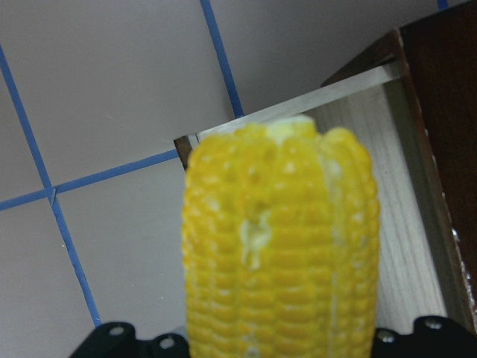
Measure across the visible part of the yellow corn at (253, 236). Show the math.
Actual size ≈ 5.5 cm
Endpoints: (182, 236), (377, 236)
Size in pixels = 377 − 182 = 195 px
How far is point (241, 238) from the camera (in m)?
0.090
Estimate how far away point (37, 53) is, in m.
0.388
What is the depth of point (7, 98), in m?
0.396
